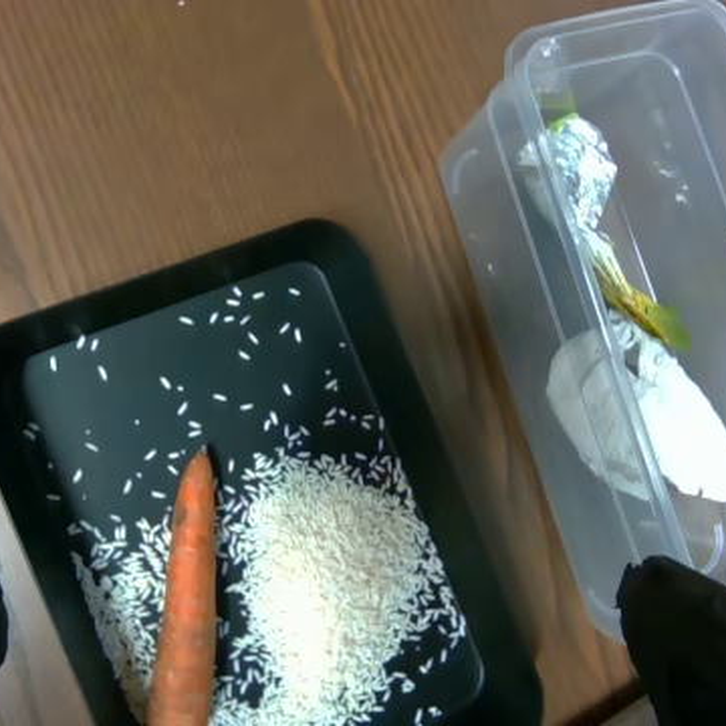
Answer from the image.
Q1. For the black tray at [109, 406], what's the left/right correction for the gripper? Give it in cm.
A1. For the fingers to line up with the black tray at [109, 406], the hand should shift 9.3 cm to the left.

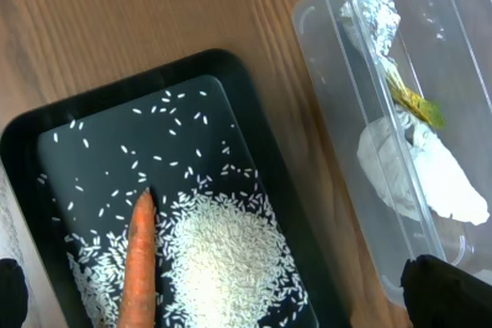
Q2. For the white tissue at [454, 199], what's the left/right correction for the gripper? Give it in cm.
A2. For the fingers to line up with the white tissue at [454, 199], the hand should shift 21.6 cm to the right.

